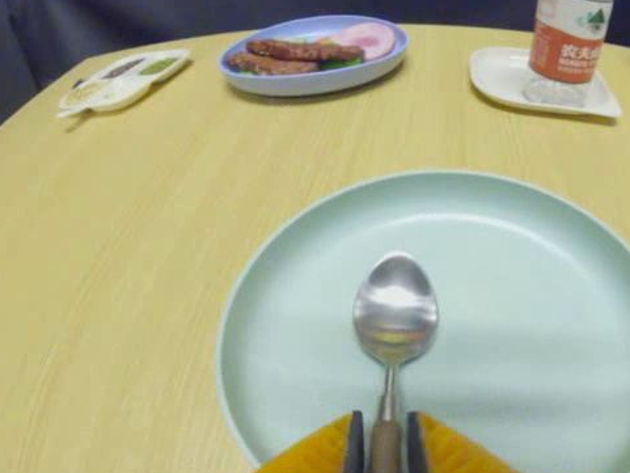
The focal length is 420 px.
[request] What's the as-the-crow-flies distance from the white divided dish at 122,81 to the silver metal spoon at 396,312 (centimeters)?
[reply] Looks like 47.3 cm.
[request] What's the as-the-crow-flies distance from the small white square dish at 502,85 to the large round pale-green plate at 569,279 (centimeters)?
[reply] Looks like 26.0 cm.
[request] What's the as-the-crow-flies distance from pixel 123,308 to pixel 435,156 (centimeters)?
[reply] Looks like 23.3 cm.
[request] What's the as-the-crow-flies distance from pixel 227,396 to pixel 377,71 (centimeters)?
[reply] Looks like 33.6 cm.
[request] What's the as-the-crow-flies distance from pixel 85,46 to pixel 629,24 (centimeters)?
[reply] Looks like 106.5 cm.
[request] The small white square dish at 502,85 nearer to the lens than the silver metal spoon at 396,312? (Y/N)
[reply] N.
